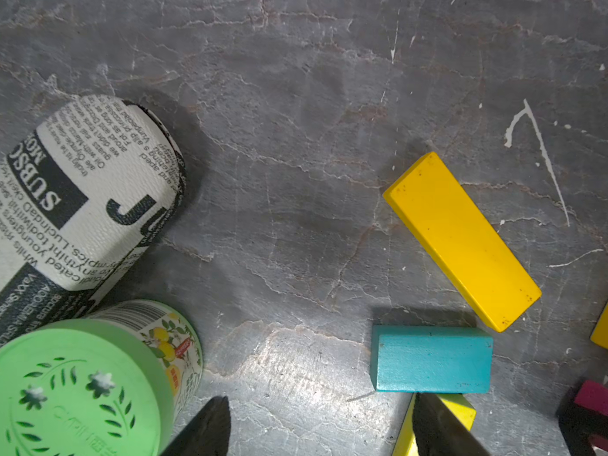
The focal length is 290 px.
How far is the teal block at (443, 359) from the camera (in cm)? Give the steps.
True span: about 6.3 cm
Edges: (371, 357), (491, 361)
Span in pixels = sqrt((491 - 371)^2 + (361 - 357)^2) = 120 px
Distance = focal length * true span / span in pixels = 290 * 6.3 / 120 = 15.2 cm
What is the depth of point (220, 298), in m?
0.157
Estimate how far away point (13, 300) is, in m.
0.113
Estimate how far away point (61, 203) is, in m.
0.113
